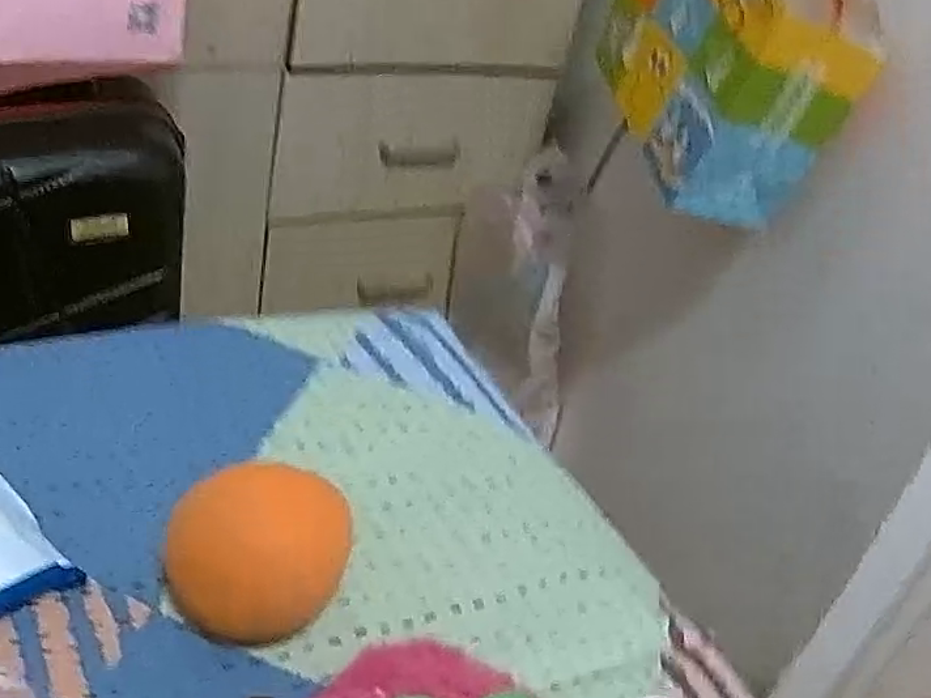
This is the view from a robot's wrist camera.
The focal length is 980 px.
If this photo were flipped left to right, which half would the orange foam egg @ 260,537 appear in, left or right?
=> right
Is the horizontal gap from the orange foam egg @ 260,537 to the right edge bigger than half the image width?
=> yes
